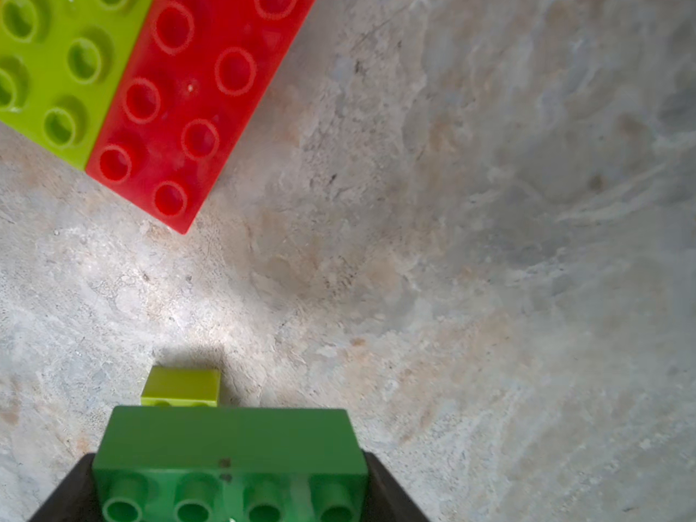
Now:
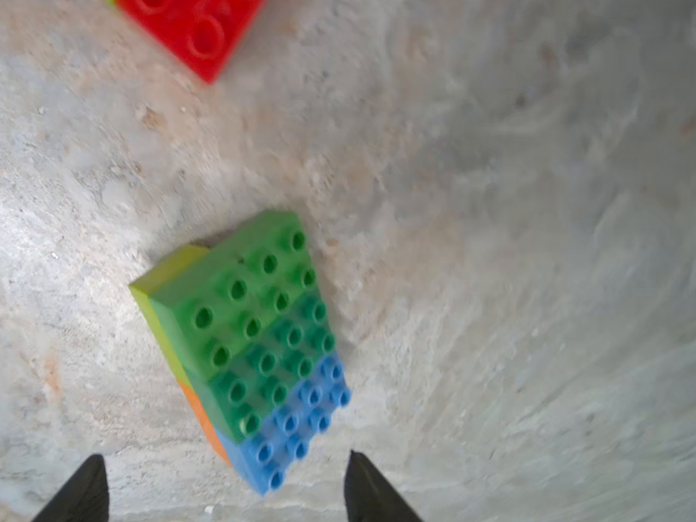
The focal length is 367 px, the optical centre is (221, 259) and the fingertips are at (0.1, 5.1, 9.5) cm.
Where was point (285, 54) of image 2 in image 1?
[286, 161]
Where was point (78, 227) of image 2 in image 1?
[96, 329]
